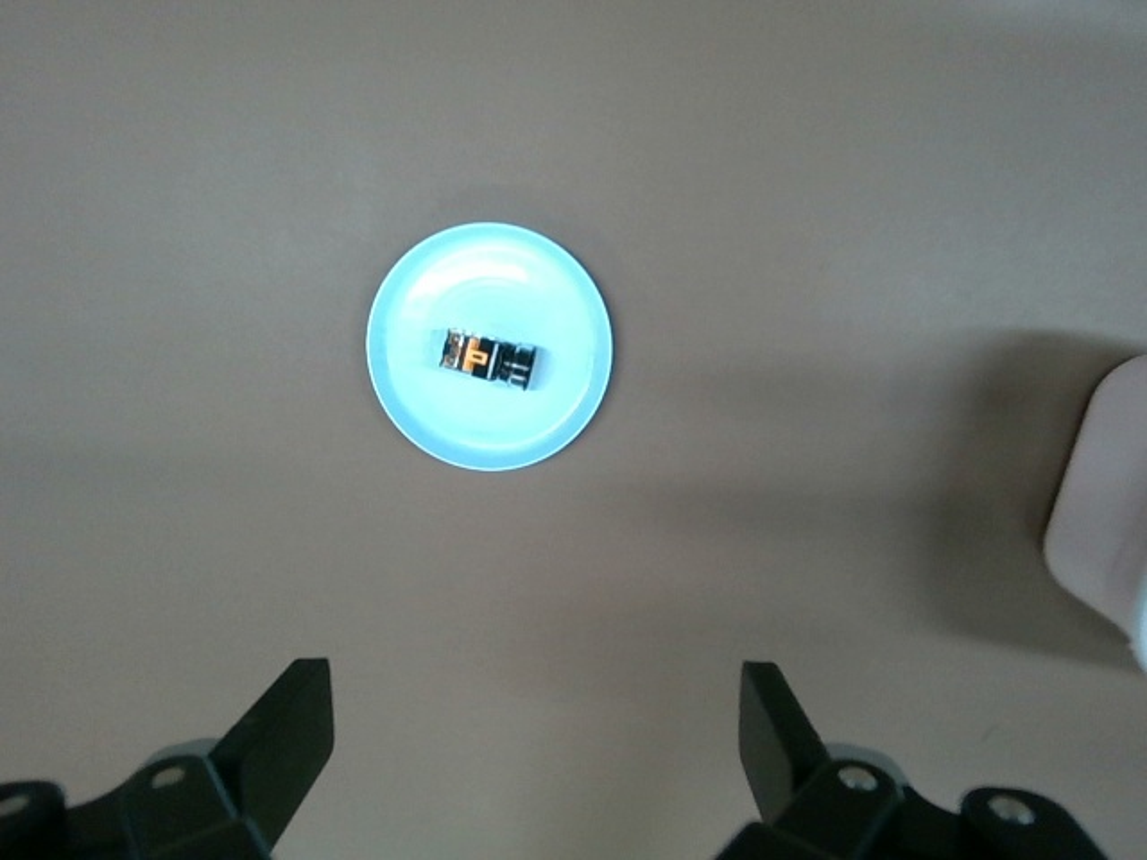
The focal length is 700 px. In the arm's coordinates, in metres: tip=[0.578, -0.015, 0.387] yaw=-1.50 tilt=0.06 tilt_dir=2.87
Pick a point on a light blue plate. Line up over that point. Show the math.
Light blue plate: pixel (499, 282)
Where the gripper would land: (576, 446)
Offset right in the picture ~ -0.056 m
Offset up in the picture ~ 0.128 m
Picture right, in the arm's axes = (cos(yaw), sin(yaw)) = (cos(-1.50), sin(-1.50)) = (0.071, -0.997)
Picture up, in the arm's axes = (-sin(yaw), cos(yaw)) = (0.997, 0.071)
Move = offset right * picture right + offset up * picture up = -0.056 * (0.071, -0.997) + 0.128 * (0.997, 0.071) = (0.124, 0.065) m
Goal = tip + move = (0.578, -0.015) + (0.124, 0.065) = (0.702, 0.050) m
Length of the move = sqrt(0.124**2 + 0.065**2) = 0.140 m
Lined up to begin with (within 0.02 m)? 0.140 >= 0.02, so no
